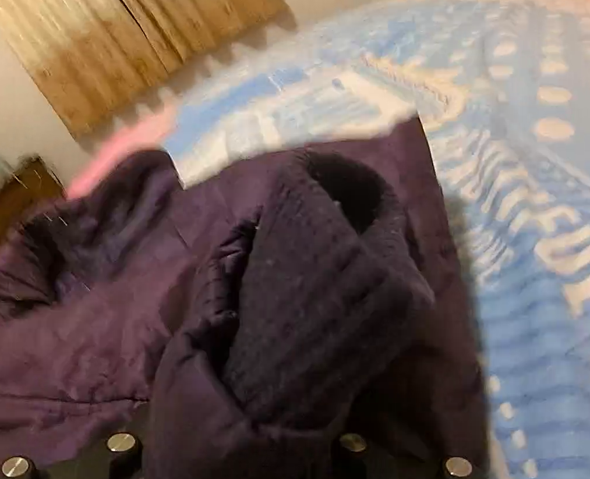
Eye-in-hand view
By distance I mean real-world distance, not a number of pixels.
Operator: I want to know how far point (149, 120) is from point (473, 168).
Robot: 40.4 inches
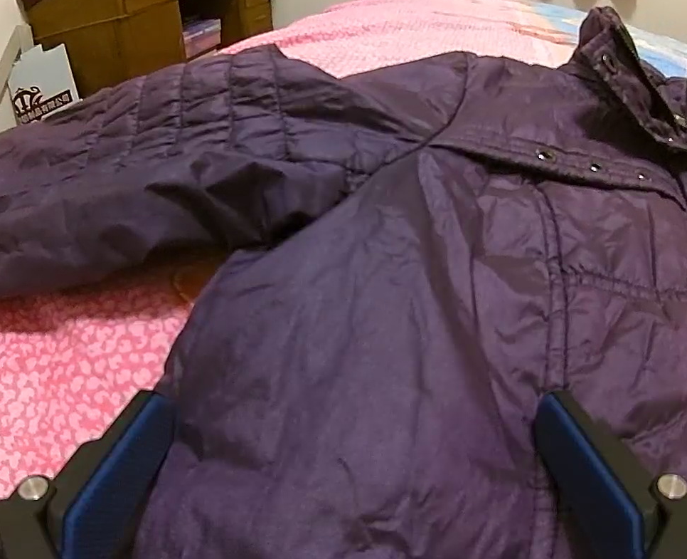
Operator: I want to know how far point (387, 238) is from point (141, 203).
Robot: 3.3 inches
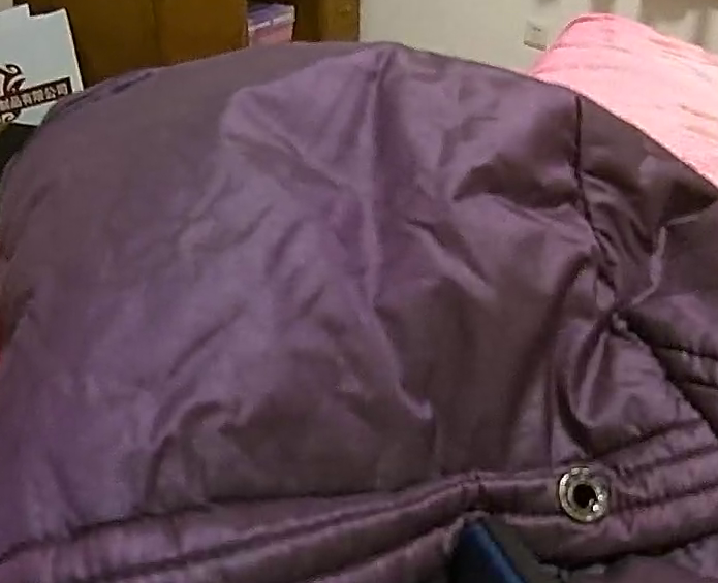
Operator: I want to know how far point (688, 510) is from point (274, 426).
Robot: 3.8 inches
